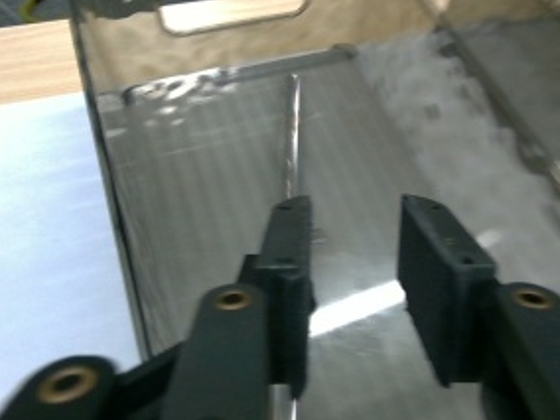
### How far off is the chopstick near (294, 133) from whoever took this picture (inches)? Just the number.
9.7

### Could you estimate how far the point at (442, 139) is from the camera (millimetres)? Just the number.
210

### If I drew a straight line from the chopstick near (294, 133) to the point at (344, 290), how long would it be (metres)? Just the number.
0.096

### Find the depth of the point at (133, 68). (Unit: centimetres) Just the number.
25.1

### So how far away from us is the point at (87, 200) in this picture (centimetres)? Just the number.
22.2

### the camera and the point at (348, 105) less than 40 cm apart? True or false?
True

